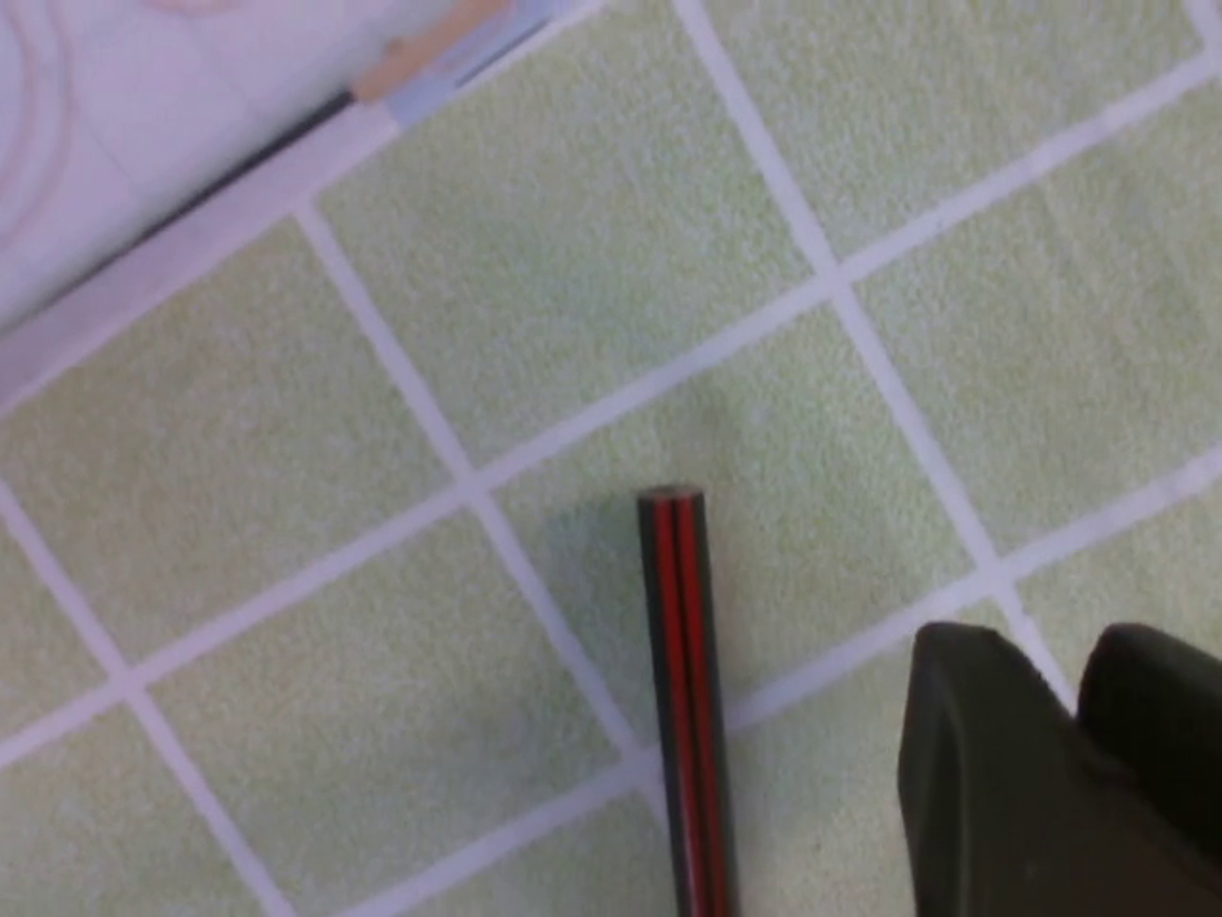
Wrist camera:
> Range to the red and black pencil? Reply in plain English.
That's 126 mm.
